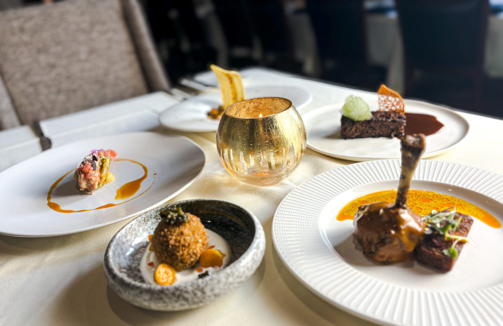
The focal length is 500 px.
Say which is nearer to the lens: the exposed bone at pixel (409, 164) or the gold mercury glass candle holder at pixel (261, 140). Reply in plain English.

The nearer to the camera, of the exposed bone at pixel (409, 164) and the gold mercury glass candle holder at pixel (261, 140), is the exposed bone.

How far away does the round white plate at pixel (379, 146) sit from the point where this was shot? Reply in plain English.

The round white plate at pixel (379, 146) appears at a camera distance of 72.1 cm.

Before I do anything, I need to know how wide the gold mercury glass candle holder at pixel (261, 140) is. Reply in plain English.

Width-wise, the gold mercury glass candle holder at pixel (261, 140) comes in at 10.9 cm.

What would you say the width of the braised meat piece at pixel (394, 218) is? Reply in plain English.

Width-wise, the braised meat piece at pixel (394, 218) comes in at 6.5 cm.

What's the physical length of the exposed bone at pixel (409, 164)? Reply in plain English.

Measured end to end, the exposed bone at pixel (409, 164) is approximately 6.9 cm.

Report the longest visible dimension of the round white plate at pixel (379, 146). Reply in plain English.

The maximum extent of the round white plate at pixel (379, 146) is roughly 24.3 cm.

